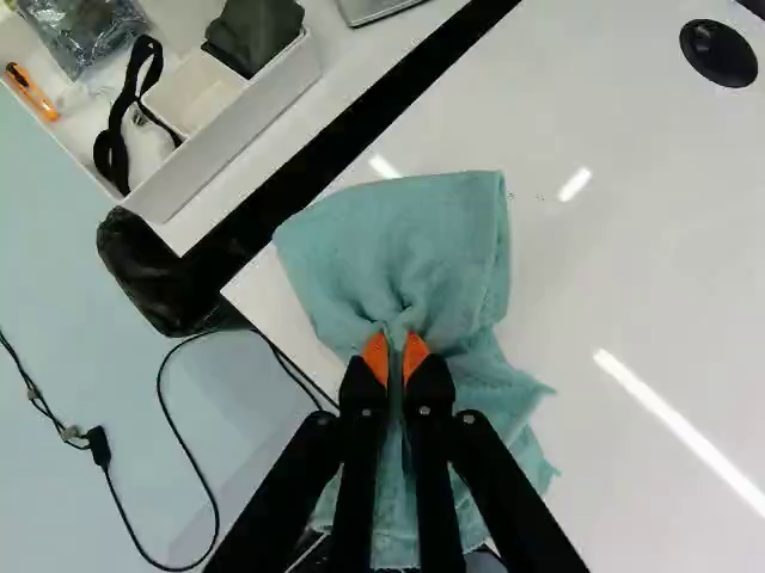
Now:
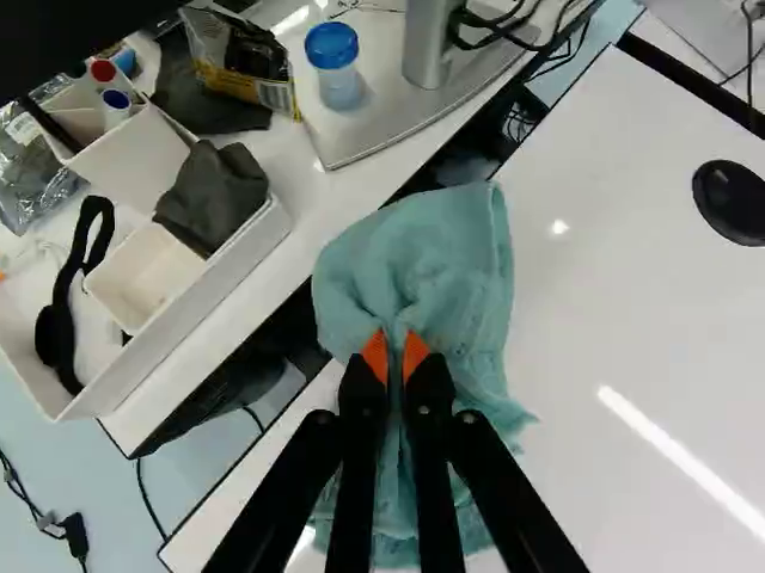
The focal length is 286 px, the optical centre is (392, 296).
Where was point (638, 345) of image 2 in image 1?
[623, 152]
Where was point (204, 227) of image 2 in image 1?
[246, 55]
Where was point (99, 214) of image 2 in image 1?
[149, 55]
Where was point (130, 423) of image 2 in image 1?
[181, 230]
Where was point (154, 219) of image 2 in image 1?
[203, 47]
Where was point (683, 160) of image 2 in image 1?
[671, 18]
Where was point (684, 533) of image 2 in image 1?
[655, 291]
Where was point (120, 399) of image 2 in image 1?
[172, 208]
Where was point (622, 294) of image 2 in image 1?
[612, 113]
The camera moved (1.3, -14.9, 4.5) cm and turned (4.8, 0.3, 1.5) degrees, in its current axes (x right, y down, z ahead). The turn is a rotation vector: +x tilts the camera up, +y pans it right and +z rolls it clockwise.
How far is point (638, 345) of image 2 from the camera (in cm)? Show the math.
Same point in image 1: (623, 152)
Lens distortion: small
Corrected for the turn = (623, 152) rotated by (-4.8, -0.3, -1.5) degrees = (608, 176)
Disparity in y = 176 - 345 = -169 px
Pixels from centre = 176 - 296 = -120 px
Depth = (focal length * move down - pixels from centre * move ahead) / disparity = (286 * (-14.9) - (-120) * 4.5) / (-169) = (-4261.4 - (-540)) / (-169) = -3721.4 / (-169) = 22.0 cm
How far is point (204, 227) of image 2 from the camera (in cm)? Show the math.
Same point in image 1: (246, 55)
Lens distortion: small
Corrected for the turn = (246, 55) rotated by (-4.8, -0.3, -1.5) degrees = (248, 96)
Disparity in y = 96 - 227 = -131 px
Pixels from centre = 96 - 296 = -200 px
Depth = (focal length * move down - pixels from centre * move ahead) / disparity = (286 * (-14.9) - (-200) * 4.5) / (-131) = (-4261.4 - (-900)) / (-131) = -3361.4 / (-131) = 25.7 cm
